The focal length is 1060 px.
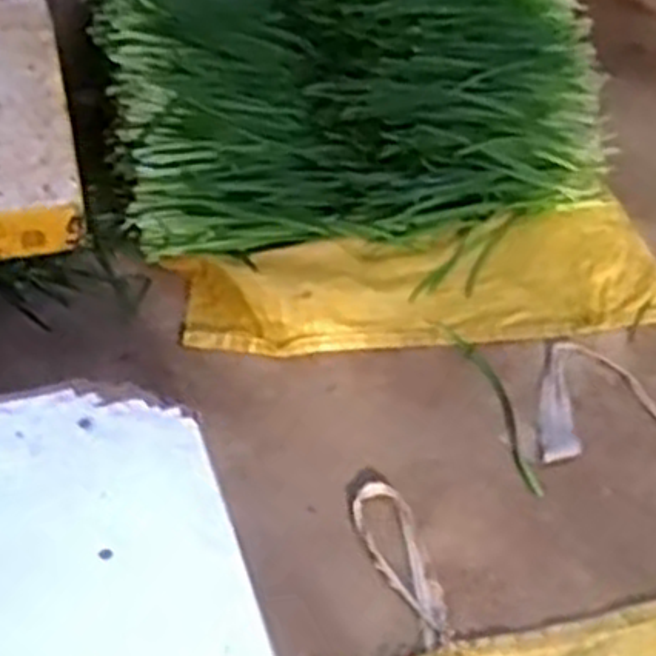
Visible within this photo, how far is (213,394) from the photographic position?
41.58 inches

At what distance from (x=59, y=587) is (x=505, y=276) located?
731mm

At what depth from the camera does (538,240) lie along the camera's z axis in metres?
1.233

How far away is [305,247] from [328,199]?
0.234 ft

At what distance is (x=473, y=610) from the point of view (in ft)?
2.893

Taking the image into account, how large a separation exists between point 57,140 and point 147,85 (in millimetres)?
436

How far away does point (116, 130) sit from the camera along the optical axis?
1.257 metres

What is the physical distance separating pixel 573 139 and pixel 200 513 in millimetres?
837

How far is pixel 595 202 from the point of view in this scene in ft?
4.194

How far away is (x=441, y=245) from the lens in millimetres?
1215

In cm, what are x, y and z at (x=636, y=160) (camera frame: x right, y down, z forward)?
(39.0, -21.1, 133.5)

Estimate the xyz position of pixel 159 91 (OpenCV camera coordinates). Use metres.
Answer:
(-0.196, -0.274, 1.249)

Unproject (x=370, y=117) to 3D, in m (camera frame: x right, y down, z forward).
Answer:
(0.050, -0.246, 1.249)

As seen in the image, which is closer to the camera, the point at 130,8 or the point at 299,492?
the point at 299,492

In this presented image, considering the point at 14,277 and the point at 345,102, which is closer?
the point at 14,277

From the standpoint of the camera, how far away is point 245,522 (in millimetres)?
941

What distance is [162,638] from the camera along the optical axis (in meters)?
0.562

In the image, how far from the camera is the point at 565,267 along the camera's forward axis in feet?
3.952

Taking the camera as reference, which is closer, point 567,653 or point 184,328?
point 567,653

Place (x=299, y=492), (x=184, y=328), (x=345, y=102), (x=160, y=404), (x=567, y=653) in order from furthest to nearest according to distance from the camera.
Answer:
(x=345, y=102) → (x=184, y=328) → (x=299, y=492) → (x=567, y=653) → (x=160, y=404)

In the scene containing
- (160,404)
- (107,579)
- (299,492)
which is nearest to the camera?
(107,579)

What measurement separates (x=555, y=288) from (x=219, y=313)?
374mm

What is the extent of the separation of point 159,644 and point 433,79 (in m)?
0.884
